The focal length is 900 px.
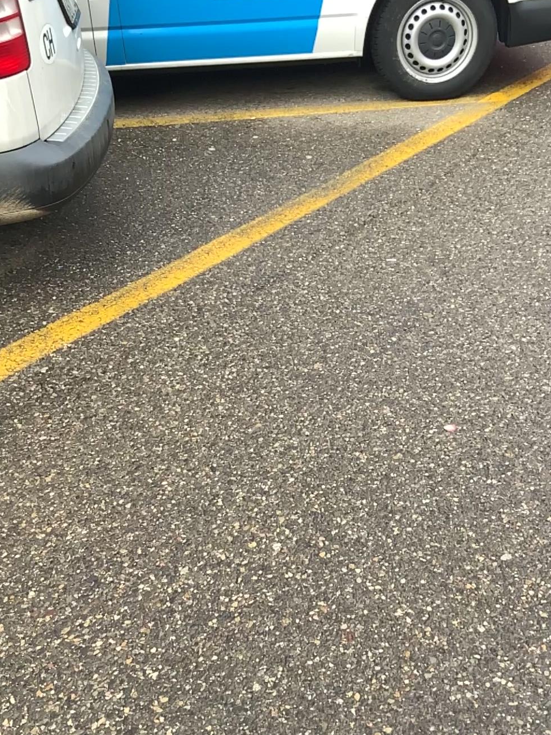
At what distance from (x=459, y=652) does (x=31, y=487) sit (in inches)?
45.4

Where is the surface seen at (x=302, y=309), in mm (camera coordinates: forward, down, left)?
(3065, -197, -95)

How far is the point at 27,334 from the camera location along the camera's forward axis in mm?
2988

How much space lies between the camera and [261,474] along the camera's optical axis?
2.31m

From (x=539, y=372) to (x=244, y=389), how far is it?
2.91 feet

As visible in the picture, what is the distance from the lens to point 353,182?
404 centimetres

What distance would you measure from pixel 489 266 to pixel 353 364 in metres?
0.84

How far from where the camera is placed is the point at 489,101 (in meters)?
4.96

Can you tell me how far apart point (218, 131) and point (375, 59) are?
38.7 inches

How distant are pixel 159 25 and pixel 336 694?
3.82 m

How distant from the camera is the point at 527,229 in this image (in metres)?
3.55

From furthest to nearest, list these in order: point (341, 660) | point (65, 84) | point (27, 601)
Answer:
point (65, 84), point (27, 601), point (341, 660)

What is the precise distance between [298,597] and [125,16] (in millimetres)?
3576

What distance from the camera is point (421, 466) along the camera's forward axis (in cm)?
231

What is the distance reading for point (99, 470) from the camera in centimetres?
236

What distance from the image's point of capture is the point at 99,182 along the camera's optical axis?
410cm

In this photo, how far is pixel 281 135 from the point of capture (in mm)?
4608

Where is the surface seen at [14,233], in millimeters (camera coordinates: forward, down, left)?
(3672, -534, 1036)

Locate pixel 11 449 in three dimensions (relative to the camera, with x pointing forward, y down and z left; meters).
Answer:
(2.46, 0.22, 0.71)

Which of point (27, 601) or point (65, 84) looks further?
point (65, 84)

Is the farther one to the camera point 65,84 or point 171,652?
point 65,84

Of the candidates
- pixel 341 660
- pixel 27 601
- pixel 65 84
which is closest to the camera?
pixel 341 660
